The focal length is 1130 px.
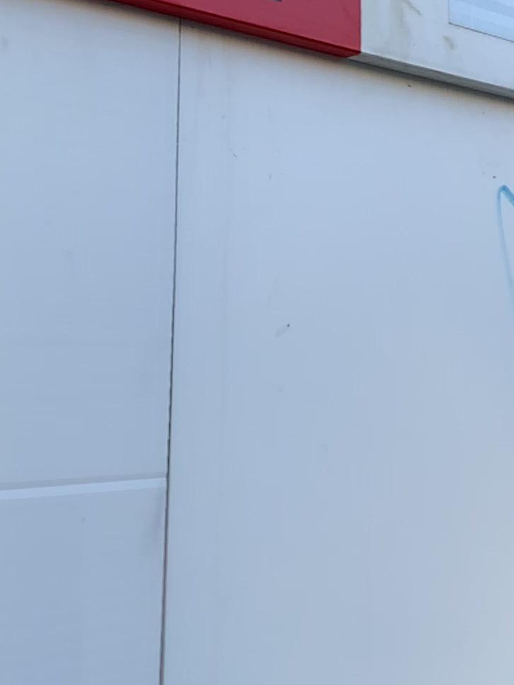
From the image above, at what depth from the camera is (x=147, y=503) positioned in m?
0.71

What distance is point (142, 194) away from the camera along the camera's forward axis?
0.70 meters

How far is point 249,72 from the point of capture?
2.50ft

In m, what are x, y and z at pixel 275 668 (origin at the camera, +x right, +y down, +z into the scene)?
(0.01, 0.21, 0.78)

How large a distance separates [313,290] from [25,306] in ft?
0.72

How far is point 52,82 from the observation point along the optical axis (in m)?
0.66

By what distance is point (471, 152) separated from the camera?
900 mm

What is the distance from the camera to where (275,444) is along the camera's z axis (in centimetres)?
78

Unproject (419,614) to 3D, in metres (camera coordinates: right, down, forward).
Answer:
(0.12, 0.20, 0.86)

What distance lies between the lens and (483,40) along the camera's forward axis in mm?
879

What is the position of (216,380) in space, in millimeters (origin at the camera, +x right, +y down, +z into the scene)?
(-26, 24, 743)

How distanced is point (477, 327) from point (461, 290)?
1.4 inches

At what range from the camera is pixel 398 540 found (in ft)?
2.77

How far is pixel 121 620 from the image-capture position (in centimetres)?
70
